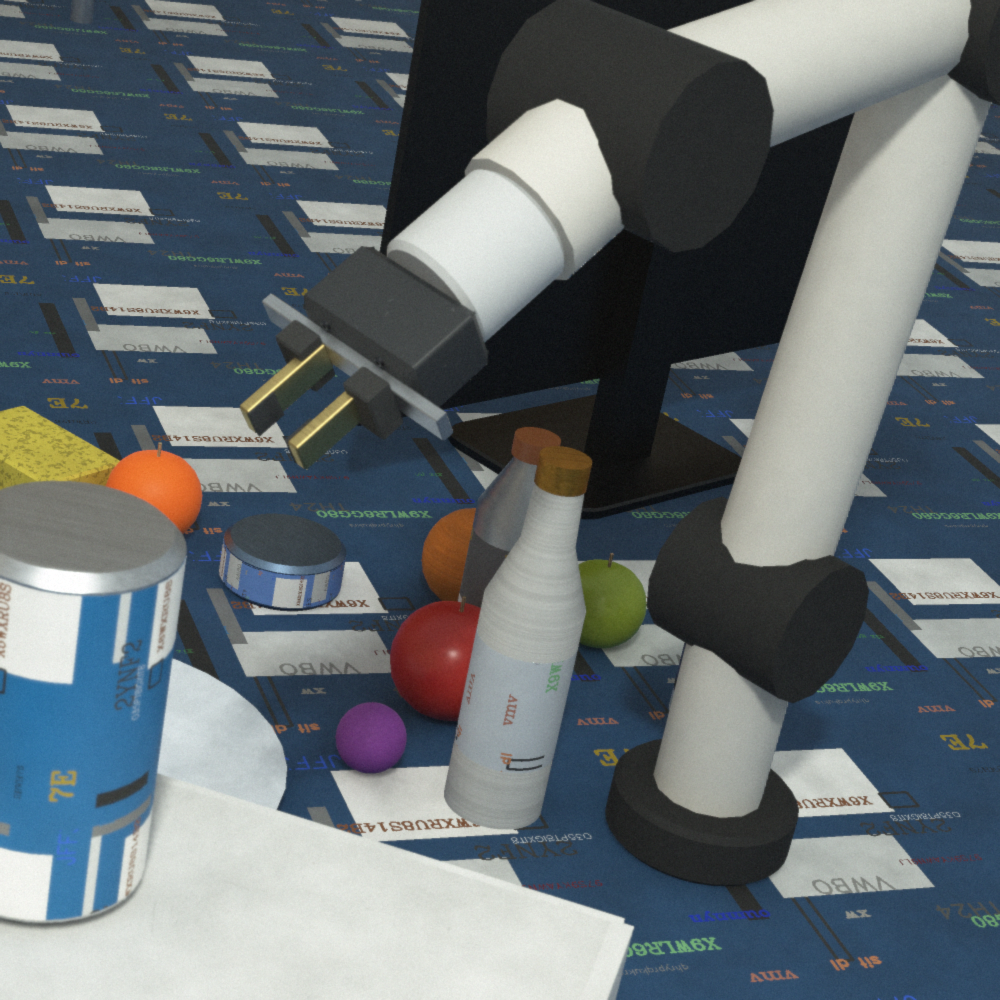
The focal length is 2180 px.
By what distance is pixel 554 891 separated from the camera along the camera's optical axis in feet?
4.075

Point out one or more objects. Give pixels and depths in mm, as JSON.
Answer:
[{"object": "can", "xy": [282, 562], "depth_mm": 1466}, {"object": "bottle", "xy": [523, 657], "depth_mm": 1238}]

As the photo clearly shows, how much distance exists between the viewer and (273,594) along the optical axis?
146.8 cm

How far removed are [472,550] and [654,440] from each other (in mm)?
461

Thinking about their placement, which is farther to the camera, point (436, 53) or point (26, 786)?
point (436, 53)

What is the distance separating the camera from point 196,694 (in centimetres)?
133.7

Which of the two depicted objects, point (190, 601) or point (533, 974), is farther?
point (190, 601)

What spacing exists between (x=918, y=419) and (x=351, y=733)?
89.8 centimetres

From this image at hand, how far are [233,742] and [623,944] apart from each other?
0.627 meters

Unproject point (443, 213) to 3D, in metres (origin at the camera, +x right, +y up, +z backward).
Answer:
(-0.024, 0.120, -0.913)

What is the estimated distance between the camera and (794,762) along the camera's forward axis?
142.1 centimetres

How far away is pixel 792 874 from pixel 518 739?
189mm

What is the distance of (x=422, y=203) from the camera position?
5.024ft

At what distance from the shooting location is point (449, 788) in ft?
4.262

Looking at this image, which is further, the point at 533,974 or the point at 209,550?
the point at 209,550

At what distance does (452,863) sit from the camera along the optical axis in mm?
1249

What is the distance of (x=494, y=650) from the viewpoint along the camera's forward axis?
1.244 metres

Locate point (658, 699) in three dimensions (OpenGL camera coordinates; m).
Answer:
(0.107, -0.134, -1.463)
